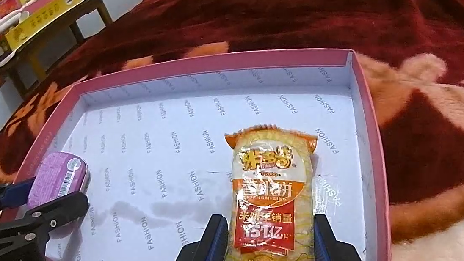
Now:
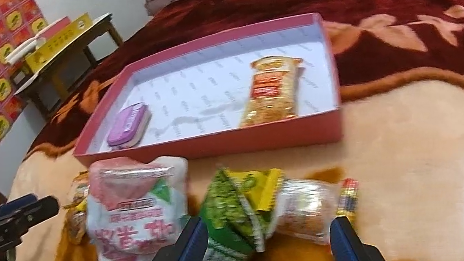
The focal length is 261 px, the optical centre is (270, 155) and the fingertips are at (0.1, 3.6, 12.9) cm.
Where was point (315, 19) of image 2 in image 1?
[348, 59]
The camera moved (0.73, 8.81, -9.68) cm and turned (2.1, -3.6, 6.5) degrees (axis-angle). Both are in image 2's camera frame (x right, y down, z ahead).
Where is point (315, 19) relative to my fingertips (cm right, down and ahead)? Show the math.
In image 1: (348, 59)
Lens distortion: too large to triangulate
Depth ≈ 26.8 cm
Right of the camera ≈ 5.2 cm
Down from the camera ≈ -15.6 cm
Offset = (right, down, depth) - fingertips = (5.2, -15.6, 26.8) - (0.1, 3.6, 12.9) = (5.1, -19.2, 13.9) cm
Between the fingers? no
